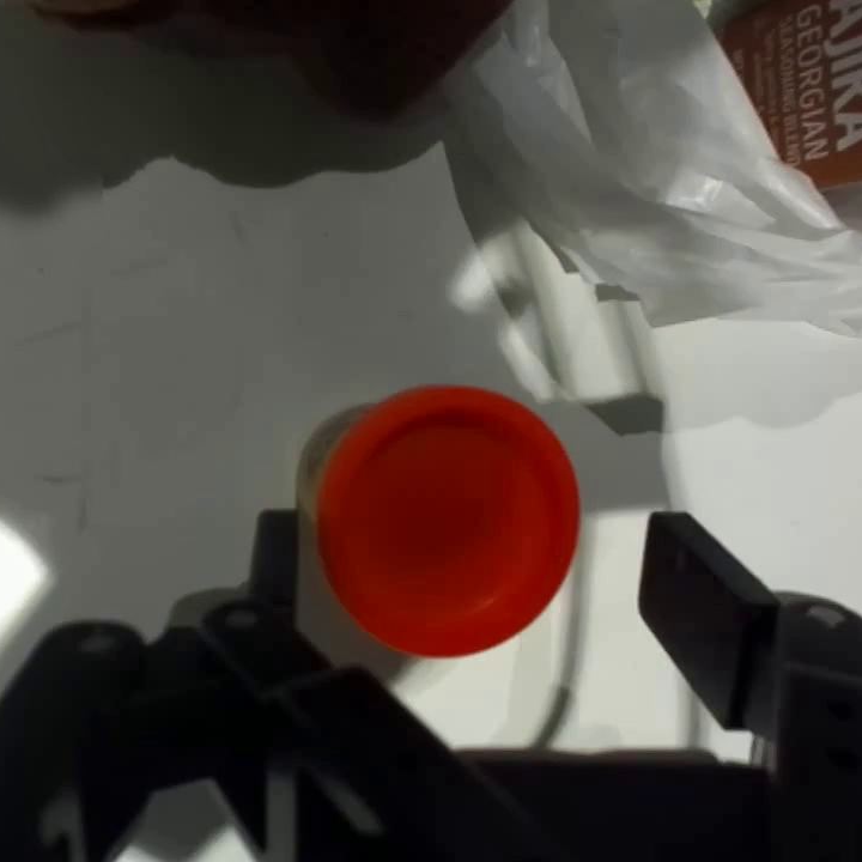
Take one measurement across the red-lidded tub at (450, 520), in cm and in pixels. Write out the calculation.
Real size: about 5.1 cm
Edges: (434, 385), (445, 657)
Size in the image = sqrt((445 - 434)^2 + (657 - 385)^2) = 272 px
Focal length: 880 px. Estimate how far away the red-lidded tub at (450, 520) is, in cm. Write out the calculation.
Depth = focal length * real size / size in the image = 880 * 5.1 / 272 = 16.5 cm
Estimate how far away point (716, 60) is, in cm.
18.3
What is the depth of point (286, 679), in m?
0.10
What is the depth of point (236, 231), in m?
0.20
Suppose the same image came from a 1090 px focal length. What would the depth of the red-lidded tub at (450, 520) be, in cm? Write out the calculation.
Depth = focal length * real size / size in the image = 1090 * 5.1 / 272 = 20.4 cm
